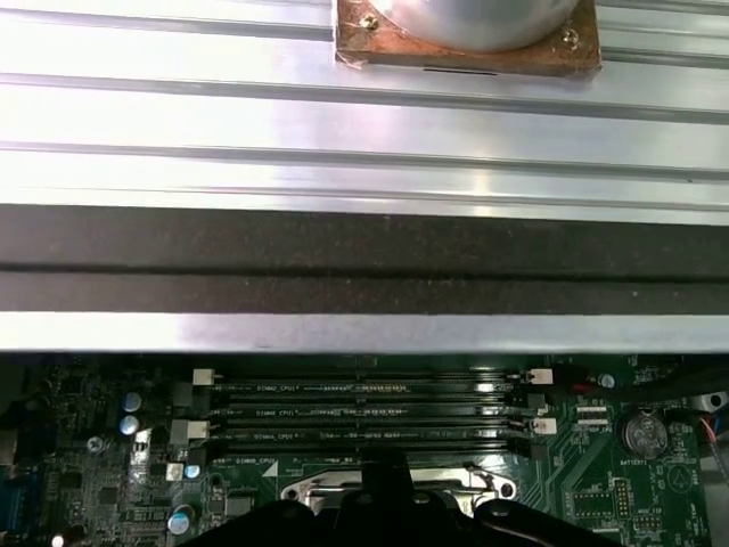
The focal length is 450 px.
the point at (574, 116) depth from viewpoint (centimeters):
26.5
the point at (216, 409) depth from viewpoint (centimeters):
18.9
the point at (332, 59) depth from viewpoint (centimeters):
25.7
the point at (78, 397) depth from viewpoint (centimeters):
19.0
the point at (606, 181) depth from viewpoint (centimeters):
25.9
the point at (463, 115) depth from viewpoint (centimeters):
25.8
